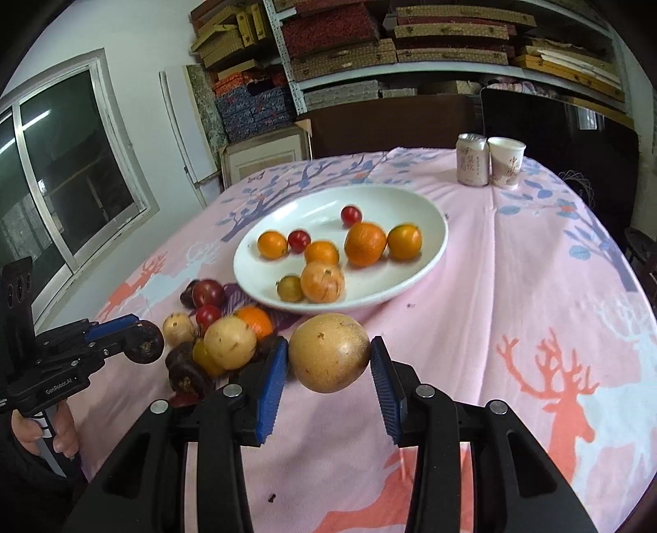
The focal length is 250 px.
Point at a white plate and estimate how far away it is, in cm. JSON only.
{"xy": [384, 206], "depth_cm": 35.0}
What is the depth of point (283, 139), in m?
1.202
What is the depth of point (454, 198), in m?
0.363
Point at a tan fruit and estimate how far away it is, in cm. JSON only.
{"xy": [329, 347], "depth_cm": 10.6}
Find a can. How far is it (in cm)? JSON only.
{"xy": [473, 160], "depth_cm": 35.3}
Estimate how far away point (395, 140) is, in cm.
105.4
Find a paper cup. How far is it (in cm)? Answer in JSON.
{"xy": [507, 152], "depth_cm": 30.5}
